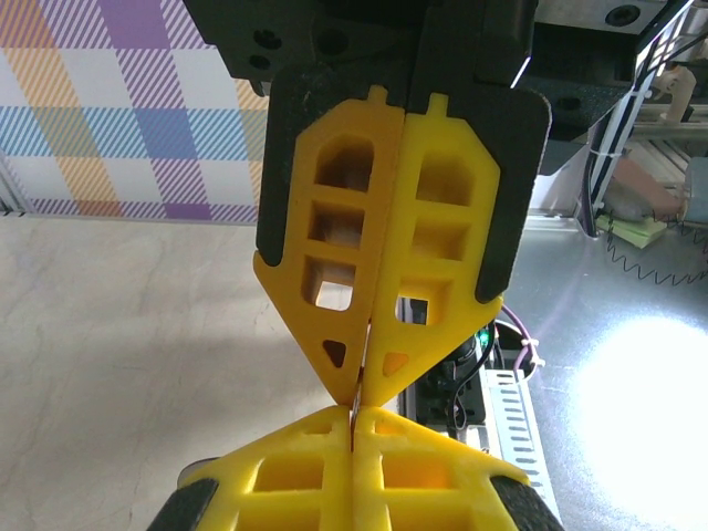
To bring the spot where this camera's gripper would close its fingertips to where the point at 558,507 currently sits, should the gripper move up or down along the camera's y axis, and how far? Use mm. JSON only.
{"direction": "down", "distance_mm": 178}

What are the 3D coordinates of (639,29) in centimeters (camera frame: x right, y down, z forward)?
(6.2, -5.0, 9.1)

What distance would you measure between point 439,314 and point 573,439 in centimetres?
42.9

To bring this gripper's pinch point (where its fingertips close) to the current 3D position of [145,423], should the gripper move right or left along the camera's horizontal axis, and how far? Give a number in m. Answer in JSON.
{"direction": "left", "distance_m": 0.210}

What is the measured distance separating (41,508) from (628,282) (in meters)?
0.721

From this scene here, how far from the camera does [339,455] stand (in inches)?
2.76

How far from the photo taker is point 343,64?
0.080 metres

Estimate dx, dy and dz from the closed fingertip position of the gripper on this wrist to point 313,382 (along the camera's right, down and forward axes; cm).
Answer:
(-3.9, 9.3, 39.1)

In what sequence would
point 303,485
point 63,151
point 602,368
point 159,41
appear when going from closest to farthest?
point 303,485
point 602,368
point 159,41
point 63,151

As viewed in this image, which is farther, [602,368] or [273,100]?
[602,368]

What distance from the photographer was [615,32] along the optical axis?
0.093 metres

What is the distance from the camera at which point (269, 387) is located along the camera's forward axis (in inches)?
18.88

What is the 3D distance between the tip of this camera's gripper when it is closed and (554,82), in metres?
0.092

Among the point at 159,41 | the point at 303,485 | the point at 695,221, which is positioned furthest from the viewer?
the point at 695,221

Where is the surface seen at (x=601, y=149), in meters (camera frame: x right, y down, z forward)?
(0.374, -0.173, 0.636)

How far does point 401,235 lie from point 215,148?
71.3 cm

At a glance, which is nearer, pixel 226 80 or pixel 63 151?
pixel 226 80

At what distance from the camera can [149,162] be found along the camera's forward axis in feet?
2.477

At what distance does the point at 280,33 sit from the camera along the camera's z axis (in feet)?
0.311

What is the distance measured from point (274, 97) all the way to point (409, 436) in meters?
0.066

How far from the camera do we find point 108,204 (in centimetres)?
82.0

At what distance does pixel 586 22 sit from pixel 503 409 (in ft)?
1.419

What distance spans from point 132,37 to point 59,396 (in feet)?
1.648

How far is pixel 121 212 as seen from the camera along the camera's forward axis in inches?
32.72

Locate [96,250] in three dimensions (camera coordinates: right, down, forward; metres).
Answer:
(-0.391, -0.026, 0.672)

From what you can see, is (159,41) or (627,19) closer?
(627,19)

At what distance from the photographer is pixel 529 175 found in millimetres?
79
